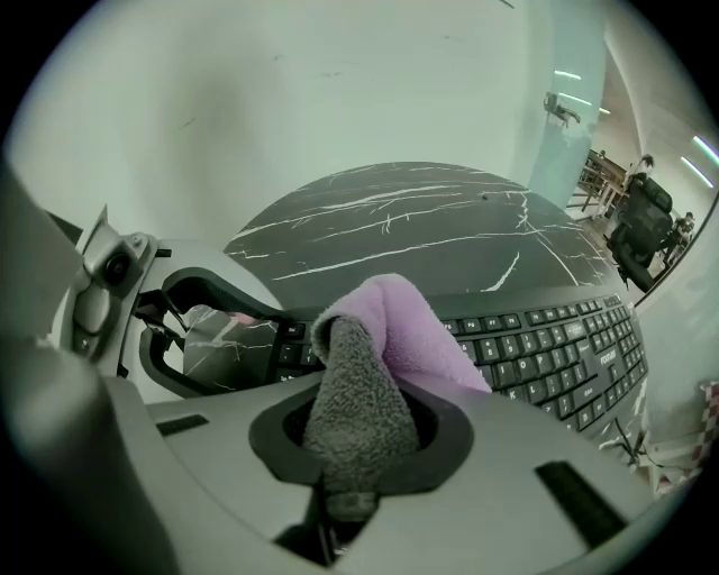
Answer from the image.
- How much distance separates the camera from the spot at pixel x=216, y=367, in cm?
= 14.2
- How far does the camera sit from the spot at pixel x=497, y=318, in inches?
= 4.5
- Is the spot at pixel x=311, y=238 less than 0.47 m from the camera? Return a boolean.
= true
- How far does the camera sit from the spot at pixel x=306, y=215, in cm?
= 30.8
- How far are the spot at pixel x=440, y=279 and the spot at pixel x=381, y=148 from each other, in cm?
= 46.9
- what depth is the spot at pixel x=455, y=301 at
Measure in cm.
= 13.2
